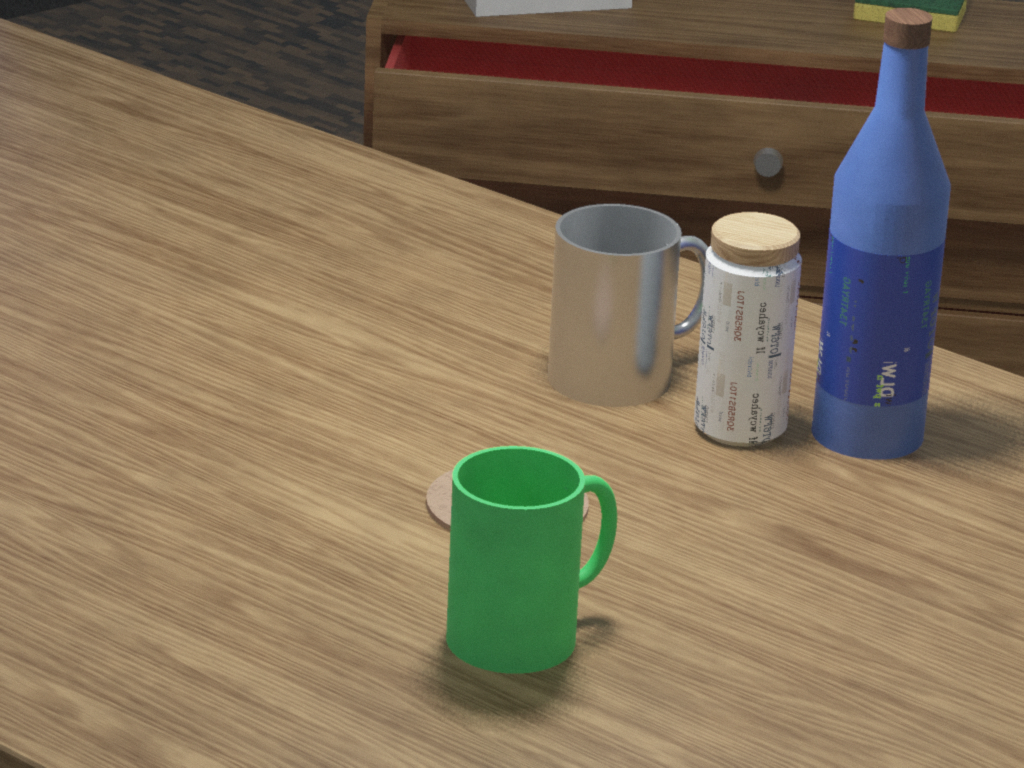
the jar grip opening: 0.06 m
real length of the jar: 0.16 m
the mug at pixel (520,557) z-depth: 2.01 m
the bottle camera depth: 2.24 m
